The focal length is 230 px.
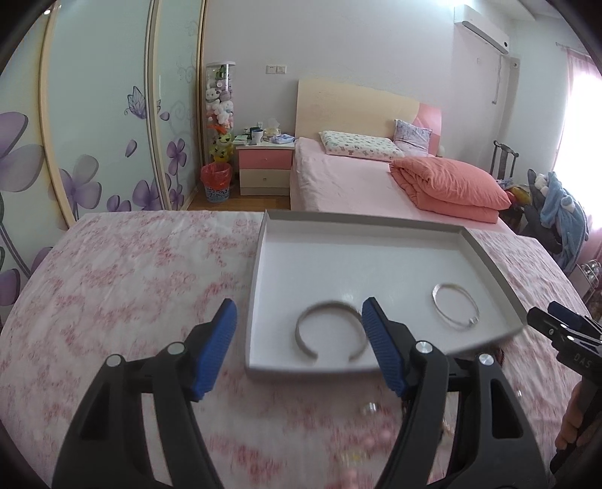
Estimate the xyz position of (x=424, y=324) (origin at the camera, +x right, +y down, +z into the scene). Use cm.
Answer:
(13.2, 8.4, 21.0)

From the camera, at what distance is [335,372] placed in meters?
0.141

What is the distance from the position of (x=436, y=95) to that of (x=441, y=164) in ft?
4.540

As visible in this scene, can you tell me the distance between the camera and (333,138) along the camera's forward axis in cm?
165.7

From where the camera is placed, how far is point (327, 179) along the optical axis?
125.7 cm

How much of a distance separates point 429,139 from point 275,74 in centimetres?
157.0

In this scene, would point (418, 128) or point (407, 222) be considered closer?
point (407, 222)

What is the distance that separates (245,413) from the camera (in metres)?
0.137

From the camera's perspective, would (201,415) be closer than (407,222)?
Yes

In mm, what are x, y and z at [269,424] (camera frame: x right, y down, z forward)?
(-22, 132, 132)

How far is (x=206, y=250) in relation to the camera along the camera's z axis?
0.915 feet

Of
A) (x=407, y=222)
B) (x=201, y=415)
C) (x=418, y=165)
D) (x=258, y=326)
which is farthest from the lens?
(x=418, y=165)

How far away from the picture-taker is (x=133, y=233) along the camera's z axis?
29.0 centimetres

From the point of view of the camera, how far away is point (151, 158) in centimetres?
111.8

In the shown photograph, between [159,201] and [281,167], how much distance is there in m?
0.985

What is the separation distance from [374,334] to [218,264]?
214mm

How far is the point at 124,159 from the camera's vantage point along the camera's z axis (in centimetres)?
85.9
